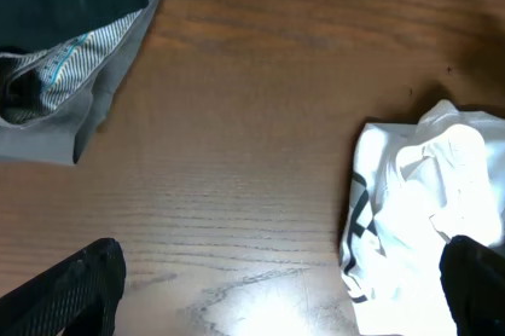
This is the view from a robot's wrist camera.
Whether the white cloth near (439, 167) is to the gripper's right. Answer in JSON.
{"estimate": true}
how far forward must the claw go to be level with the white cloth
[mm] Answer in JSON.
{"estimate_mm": 152}
